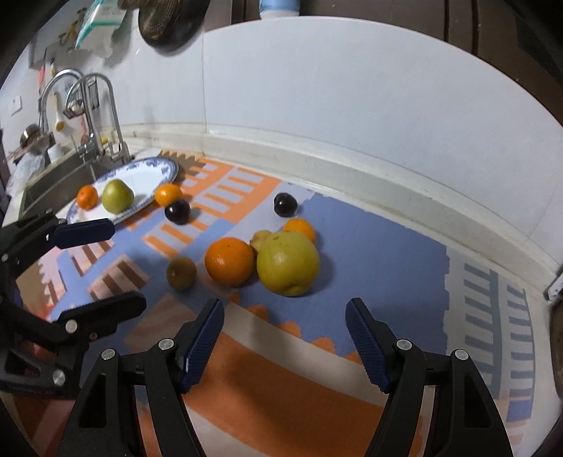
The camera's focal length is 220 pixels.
If a crop box centered on the large yellow-green fruit located at (118, 197) were slid until it was centered on the large yellow fruit located at (288, 264), would it slide right or left? Answer: right
If something were placed exactly halfway between the large yellow-green fruit located at (118, 197) and the large yellow fruit located at (288, 264), would it appear to the left of the large yellow-green fruit located at (118, 197)? Answer: no
